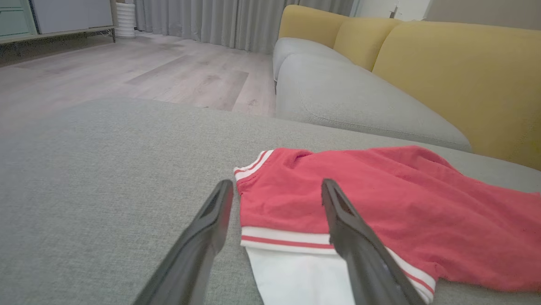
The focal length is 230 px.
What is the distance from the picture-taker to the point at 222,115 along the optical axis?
1.323 ft

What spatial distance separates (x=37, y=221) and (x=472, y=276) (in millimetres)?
353

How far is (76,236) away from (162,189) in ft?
0.237

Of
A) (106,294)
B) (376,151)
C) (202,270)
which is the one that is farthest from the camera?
(376,151)

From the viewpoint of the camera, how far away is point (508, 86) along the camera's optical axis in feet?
2.041

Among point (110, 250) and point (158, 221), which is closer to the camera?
point (110, 250)

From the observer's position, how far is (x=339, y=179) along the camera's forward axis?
0.221m

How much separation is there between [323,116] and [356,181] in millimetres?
419

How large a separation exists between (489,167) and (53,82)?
6.548ft

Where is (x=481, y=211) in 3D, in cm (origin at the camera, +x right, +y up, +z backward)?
(21.6, -6.0, -21.4)

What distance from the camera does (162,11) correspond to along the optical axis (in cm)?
334.3

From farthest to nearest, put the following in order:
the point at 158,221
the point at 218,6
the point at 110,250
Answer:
the point at 218,6 > the point at 158,221 > the point at 110,250

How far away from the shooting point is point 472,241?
17.8cm

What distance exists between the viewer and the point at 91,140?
0.273 metres

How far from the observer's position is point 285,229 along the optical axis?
7.16 inches

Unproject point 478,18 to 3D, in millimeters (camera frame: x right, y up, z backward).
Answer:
(1087, 703, -1133)

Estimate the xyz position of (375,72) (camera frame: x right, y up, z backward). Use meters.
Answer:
(0.700, 0.533, -1.513)

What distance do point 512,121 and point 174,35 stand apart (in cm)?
395.7

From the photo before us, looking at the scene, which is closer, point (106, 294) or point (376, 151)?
point (106, 294)

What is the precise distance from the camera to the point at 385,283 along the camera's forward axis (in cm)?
5.7

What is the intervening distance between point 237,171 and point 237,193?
0.023 metres

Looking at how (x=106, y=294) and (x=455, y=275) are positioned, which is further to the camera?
(x=455, y=275)

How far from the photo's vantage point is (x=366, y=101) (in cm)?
69.9
